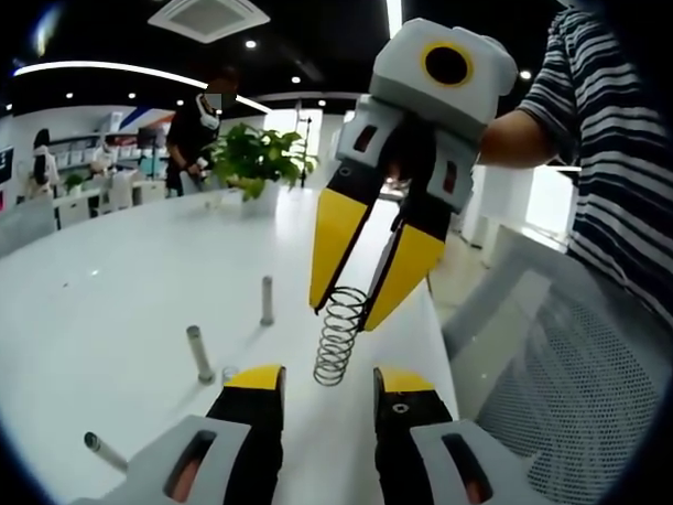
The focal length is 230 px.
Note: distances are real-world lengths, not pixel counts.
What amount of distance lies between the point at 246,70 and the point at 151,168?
239.4cm

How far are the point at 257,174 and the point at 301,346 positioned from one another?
0.633m

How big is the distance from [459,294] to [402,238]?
2.493 metres

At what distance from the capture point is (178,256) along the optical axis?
0.383 metres

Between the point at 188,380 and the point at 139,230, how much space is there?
1.898ft

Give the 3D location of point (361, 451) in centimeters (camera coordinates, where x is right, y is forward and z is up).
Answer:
(1.9, 12.2, -14.3)

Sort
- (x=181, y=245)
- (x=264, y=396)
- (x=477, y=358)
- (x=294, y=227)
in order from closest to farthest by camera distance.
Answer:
(x=264, y=396)
(x=477, y=358)
(x=181, y=245)
(x=294, y=227)

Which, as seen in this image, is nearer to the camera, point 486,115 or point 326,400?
point 486,115

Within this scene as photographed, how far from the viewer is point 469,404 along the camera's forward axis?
0.185m

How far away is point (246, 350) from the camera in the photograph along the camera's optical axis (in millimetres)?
206

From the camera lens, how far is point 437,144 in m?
0.117

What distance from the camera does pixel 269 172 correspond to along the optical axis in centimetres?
70.9

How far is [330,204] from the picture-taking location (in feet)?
0.310

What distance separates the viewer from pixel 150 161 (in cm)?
264.4

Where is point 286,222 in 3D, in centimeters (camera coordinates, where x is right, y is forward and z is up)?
(-15.6, 72.1, 9.6)

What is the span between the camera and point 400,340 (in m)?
0.254

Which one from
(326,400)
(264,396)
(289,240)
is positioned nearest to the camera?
(264,396)

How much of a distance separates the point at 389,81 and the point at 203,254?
0.434 meters

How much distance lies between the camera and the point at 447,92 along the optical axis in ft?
0.311

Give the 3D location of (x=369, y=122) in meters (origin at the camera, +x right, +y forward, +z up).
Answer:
(0.019, 0.118, 0.074)

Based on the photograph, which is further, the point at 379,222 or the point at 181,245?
the point at 379,222

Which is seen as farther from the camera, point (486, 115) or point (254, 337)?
point (254, 337)

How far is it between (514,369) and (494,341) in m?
0.051
